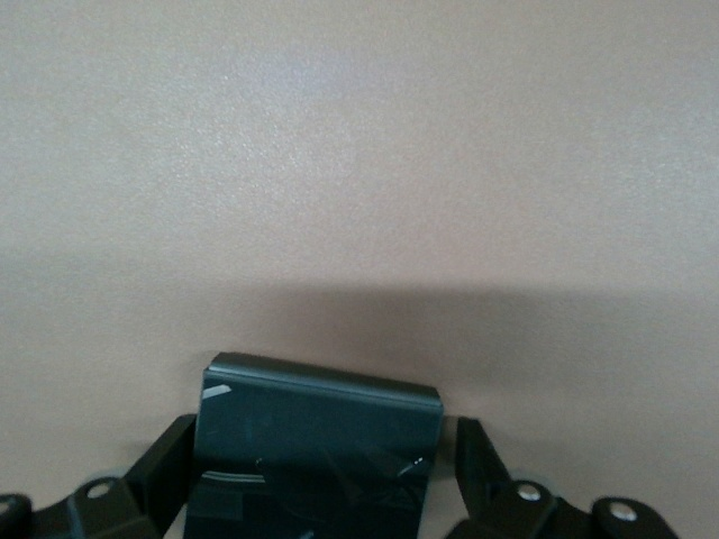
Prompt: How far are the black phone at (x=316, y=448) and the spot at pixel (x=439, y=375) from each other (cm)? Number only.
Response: 4.5

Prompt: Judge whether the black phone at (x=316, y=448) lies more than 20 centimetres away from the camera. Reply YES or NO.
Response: NO.

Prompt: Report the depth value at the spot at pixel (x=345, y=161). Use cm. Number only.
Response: 13.7

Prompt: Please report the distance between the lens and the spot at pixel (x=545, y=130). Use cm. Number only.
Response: 13.7

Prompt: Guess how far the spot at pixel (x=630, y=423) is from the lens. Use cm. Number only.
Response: 14.5

